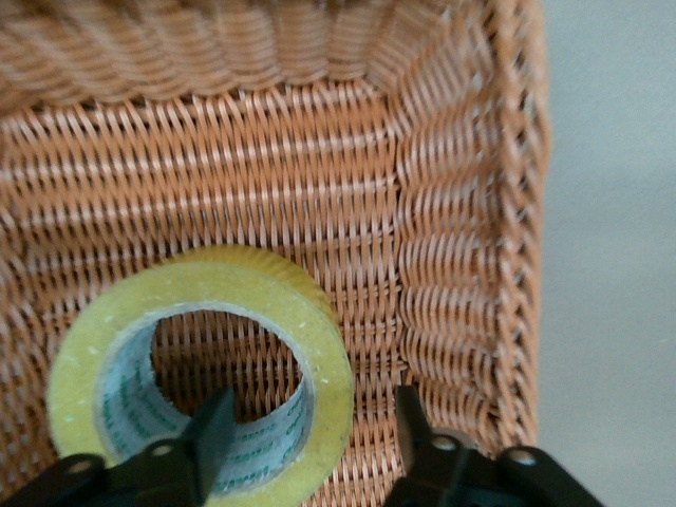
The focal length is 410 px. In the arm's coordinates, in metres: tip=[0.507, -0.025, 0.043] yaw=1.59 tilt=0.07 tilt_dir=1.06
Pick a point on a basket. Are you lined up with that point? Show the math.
Basket: at (362, 139)
Spot straight below the gripper: (313, 403)
Offset right in the picture ≈ 0.025 m
Offset up in the picture ≈ 0.107 m
Picture right, in the arm's axes = (cos(yaw), sin(yaw)) = (cos(1.59), sin(1.59)) = (-0.019, 1.000)
Picture up, in the arm's axes = (-sin(yaw), cos(yaw)) = (-1.000, -0.019)
Move = offset right * picture right + offset up * picture up = 0.025 * (-0.019, 1.000) + 0.107 * (-1.000, -0.019) = (-0.107, 0.023) m
New position = tip + move = (0.507, -0.025) + (-0.107, 0.023) = (0.400, -0.002) m
Distance to move = sqrt((-0.107)^2 + 0.023^2) = 0.109 m
Lined up (within 0.02 m)? 0.109 >= 0.02, so no
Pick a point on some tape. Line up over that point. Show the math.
Tape: at (109, 409)
Spot straight below the gripper: (313, 403)
Offset right in the picture ≈ -0.080 m
Offset up in the picture ≈ 0.002 m
Picture right, in the arm's axes = (cos(yaw), sin(yaw)) = (cos(1.59), sin(1.59)) = (-0.019, 1.000)
Picture up, in the arm's axes = (-sin(yaw), cos(yaw)) = (-1.000, -0.019)
Move = offset right * picture right + offset up * picture up = -0.080 * (-0.019, 1.000) + 0.002 * (-1.000, -0.019) = (0.000, -0.080) m
New position = tip + move = (0.507, -0.025) + (0.000, -0.080) = (0.507, -0.105) m
Distance to move = sqrt(0.000^2 + (-0.080)^2) = 0.080 m
Lined up before the move (within 0.02 m)? 0.080 >= 0.02, so no
